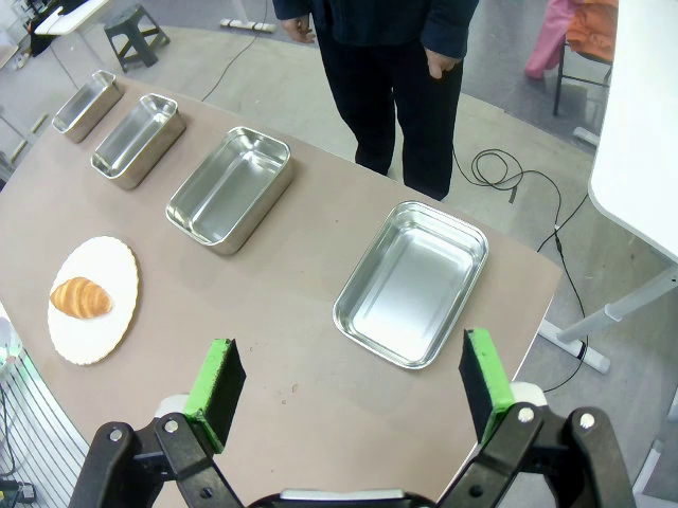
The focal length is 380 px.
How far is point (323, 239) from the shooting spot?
51.6 centimetres

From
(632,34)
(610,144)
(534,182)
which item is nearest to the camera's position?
(610,144)

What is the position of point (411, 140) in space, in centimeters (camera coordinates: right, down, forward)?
(21.6, -36.5, 109.8)

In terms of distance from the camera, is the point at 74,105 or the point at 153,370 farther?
the point at 74,105

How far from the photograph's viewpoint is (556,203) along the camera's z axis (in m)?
1.405

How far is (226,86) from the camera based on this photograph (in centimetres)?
200.3

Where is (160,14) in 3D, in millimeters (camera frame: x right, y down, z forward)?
(-1552, -2144, 2559)

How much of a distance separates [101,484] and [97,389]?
54.2 centimetres

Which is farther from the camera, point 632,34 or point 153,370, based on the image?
point 632,34

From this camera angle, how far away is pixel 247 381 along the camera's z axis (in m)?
0.460

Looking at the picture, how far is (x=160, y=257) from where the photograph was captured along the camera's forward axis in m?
0.553

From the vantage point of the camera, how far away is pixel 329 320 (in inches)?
18.68

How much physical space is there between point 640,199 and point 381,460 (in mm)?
547

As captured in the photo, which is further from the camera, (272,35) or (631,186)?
(272,35)

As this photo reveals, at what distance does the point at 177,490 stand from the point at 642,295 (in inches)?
37.72

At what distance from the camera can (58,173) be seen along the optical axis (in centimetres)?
69.3

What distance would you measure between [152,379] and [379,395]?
318 millimetres

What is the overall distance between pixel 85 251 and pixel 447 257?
0.598 metres

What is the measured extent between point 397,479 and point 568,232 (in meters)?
1.335

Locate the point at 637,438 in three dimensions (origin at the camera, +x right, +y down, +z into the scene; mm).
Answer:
(1086, 647, 977)

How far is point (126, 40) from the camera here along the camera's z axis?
2405mm

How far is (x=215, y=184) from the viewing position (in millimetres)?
573

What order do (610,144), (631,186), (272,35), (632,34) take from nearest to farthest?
(631,186)
(610,144)
(632,34)
(272,35)
